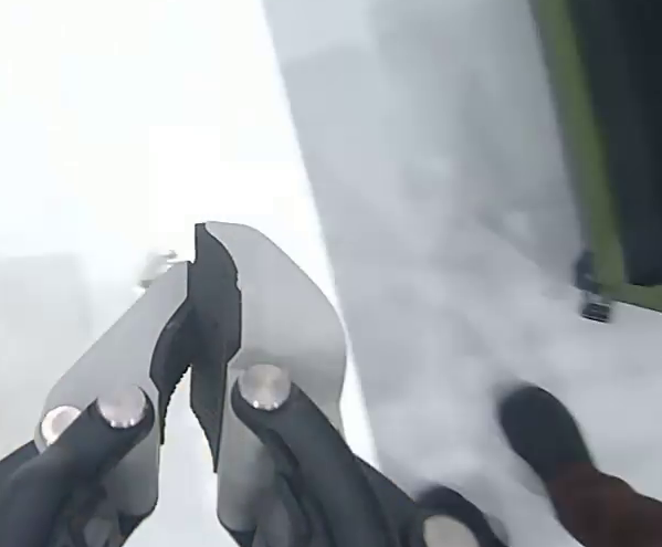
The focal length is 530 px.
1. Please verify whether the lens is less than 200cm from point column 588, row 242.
yes
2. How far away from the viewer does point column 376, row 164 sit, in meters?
It's roughly 0.959m from the lens.
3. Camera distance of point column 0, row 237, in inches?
About 13.9in.
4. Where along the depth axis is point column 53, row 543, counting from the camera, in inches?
I'd estimate 2.4in.
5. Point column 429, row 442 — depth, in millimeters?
Somewhere near 1004mm.
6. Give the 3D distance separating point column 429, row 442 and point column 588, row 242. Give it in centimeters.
~43.4cm
